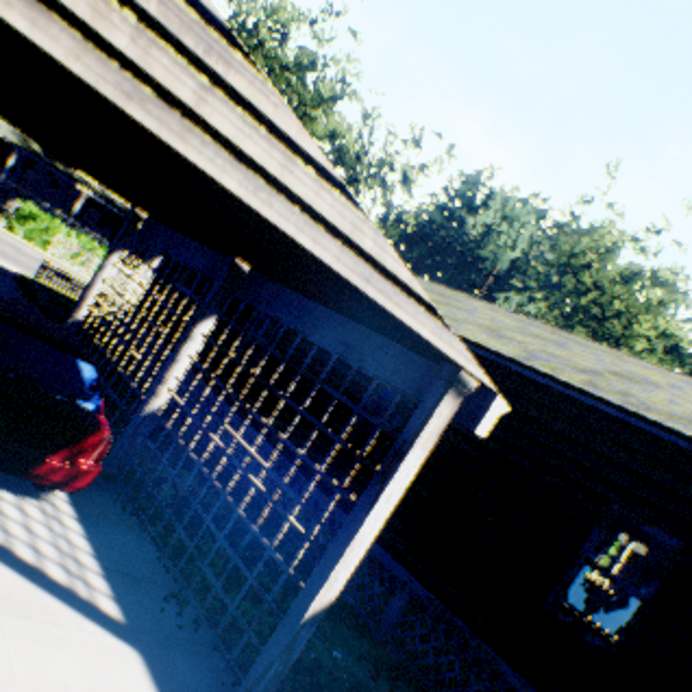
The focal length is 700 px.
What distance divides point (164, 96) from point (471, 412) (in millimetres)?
3767

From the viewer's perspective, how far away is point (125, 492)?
944 centimetres

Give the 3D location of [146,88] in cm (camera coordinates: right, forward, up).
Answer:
(-110, 392, 139)

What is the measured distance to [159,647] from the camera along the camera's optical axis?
631cm

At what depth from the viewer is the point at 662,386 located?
1124 centimetres

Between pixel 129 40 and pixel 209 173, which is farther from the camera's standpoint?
pixel 209 173

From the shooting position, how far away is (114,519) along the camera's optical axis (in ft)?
28.3

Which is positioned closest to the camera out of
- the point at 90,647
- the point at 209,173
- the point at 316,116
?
the point at 209,173

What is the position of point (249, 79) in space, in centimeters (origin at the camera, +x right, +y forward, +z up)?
(-58, 422, 153)

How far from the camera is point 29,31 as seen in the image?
11.6ft

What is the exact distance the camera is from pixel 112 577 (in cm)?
708

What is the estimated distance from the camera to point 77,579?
21.7 ft

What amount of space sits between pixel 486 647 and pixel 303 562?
383 centimetres

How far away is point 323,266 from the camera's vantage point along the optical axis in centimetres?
502

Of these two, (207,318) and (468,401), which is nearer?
(468,401)

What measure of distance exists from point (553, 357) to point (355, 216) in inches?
262

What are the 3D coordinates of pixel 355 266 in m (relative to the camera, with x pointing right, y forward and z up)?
(0.06, 5.01, 0.53)

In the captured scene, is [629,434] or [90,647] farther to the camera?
[629,434]

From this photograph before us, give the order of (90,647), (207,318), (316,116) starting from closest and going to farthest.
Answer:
(90,647)
(207,318)
(316,116)

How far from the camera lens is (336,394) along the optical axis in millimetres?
7318

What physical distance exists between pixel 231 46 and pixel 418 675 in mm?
8534

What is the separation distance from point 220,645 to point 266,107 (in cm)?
514

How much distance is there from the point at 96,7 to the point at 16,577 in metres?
4.78
